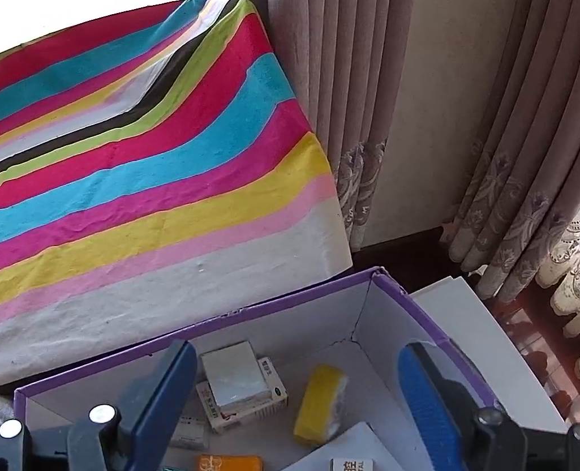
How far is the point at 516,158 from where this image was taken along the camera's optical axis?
662 mm

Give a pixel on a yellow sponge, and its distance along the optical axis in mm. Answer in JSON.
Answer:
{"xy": [320, 405], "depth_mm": 239}

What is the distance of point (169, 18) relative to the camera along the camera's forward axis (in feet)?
1.748

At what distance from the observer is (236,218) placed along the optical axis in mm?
299

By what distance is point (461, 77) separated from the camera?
0.638 m

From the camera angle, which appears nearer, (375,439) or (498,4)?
(375,439)

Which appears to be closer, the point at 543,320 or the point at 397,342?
the point at 397,342

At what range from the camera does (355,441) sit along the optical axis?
231mm

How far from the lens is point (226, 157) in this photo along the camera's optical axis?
1.153 ft

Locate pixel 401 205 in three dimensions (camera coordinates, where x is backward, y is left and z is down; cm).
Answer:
(-88.4, -29.2, -8.0)

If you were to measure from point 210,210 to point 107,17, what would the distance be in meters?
0.524

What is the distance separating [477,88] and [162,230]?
0.747 m

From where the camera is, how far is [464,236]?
890 mm

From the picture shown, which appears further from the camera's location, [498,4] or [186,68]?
[498,4]

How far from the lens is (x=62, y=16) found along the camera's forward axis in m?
0.474

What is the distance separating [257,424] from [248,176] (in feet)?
0.747

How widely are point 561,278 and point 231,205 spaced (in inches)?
38.24

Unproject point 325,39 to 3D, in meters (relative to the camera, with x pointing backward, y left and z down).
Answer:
(-0.426, -0.047, -0.270)
